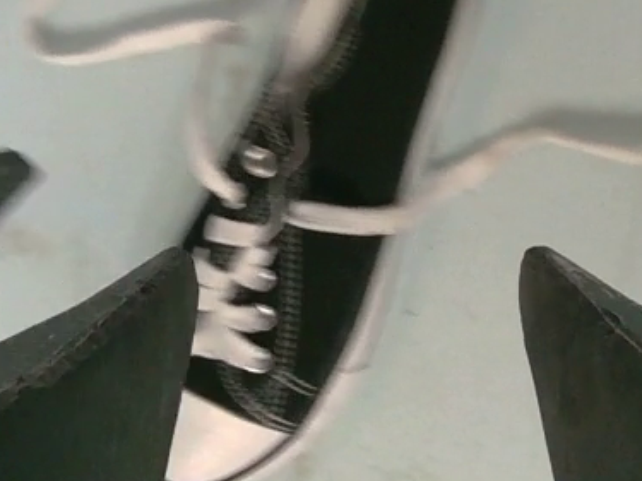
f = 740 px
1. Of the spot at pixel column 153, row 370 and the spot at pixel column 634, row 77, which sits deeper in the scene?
the spot at pixel column 634, row 77
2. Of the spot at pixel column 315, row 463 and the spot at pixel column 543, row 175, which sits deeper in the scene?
the spot at pixel column 315, row 463
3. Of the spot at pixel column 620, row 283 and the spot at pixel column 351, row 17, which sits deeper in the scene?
the spot at pixel column 620, row 283
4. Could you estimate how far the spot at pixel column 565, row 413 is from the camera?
12 cm
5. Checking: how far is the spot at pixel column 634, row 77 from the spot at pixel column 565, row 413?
18 cm
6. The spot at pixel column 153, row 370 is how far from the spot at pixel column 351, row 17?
15 cm
